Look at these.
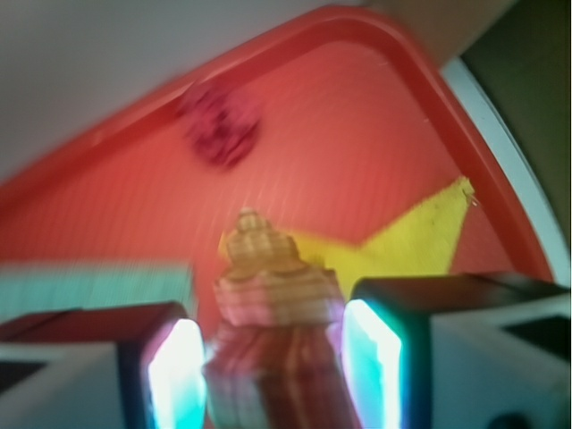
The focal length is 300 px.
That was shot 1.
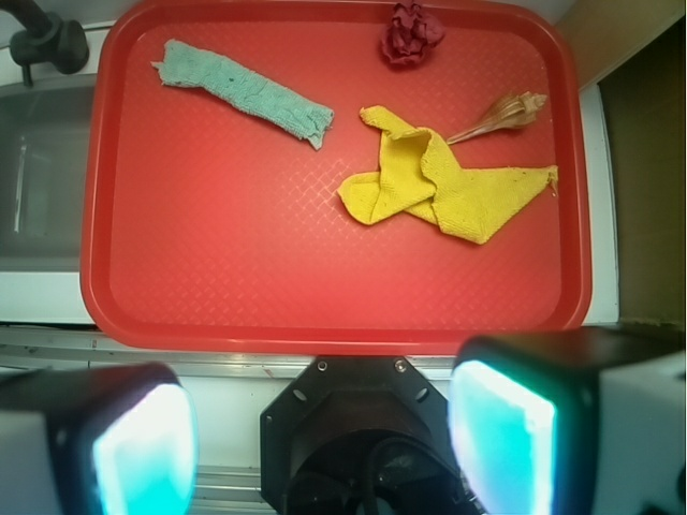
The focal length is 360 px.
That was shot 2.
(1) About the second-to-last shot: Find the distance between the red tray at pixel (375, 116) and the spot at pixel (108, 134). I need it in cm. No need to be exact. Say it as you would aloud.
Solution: eighteen centimetres
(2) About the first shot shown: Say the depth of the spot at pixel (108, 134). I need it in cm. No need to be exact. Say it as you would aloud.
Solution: nineteen centimetres
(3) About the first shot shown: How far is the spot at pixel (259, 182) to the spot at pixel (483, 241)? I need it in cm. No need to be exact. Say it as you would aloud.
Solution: sixteen centimetres
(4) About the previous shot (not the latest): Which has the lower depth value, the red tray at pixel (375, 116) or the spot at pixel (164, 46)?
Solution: the spot at pixel (164, 46)
